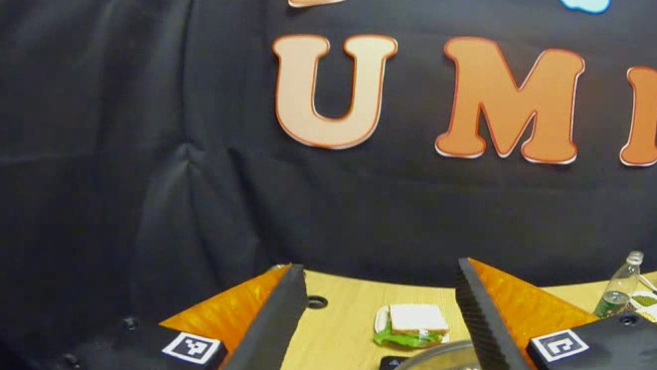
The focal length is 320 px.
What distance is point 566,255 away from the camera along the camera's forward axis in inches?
24.78

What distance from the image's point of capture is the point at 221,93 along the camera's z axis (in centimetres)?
83.8

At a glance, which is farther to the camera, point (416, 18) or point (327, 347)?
point (416, 18)

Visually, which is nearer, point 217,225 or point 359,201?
point 359,201

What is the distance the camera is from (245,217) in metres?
0.90

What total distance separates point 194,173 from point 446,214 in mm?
673

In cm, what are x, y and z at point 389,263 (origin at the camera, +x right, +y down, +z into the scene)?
(14.3, 22.6, 76.7)

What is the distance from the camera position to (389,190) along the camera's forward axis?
2.344 ft

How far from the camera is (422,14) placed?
58.8 cm

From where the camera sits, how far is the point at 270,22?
0.73 meters

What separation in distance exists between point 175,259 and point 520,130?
0.93m

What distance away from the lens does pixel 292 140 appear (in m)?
0.78

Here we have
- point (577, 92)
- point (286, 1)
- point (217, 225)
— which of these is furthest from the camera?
point (217, 225)

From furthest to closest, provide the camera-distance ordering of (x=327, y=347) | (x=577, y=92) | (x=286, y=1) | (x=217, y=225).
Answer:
(x=217, y=225), (x=286, y=1), (x=577, y=92), (x=327, y=347)

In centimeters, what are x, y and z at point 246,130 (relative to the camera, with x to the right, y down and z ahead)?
(-22.6, -16.0, 84.1)

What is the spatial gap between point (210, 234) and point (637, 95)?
1218 mm

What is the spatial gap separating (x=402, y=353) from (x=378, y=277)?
14.68 inches

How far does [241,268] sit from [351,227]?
37.4cm

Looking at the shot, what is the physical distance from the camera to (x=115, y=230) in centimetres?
61.8

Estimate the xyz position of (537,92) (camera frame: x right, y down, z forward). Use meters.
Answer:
(0.449, -0.211, 0.550)

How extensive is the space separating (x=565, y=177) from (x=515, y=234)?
0.19 metres

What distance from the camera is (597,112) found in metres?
0.52
